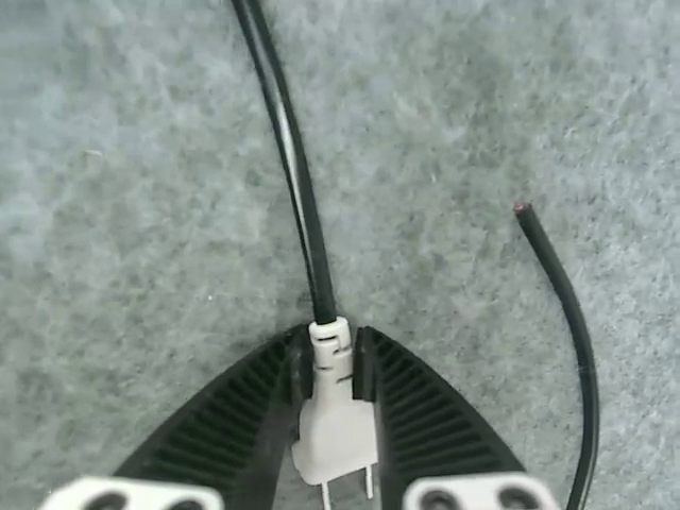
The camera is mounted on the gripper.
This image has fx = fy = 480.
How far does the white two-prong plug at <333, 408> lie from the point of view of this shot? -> 0.12 meters.
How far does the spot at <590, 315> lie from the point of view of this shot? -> 0.16 meters.
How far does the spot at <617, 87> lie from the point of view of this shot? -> 0.14 meters.
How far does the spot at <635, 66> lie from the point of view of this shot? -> 0.14 meters.
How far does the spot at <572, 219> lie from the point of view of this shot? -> 0.14 meters.
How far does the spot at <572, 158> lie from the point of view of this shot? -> 0.14 meters.
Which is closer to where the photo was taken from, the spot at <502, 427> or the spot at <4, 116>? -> The spot at <4, 116>.
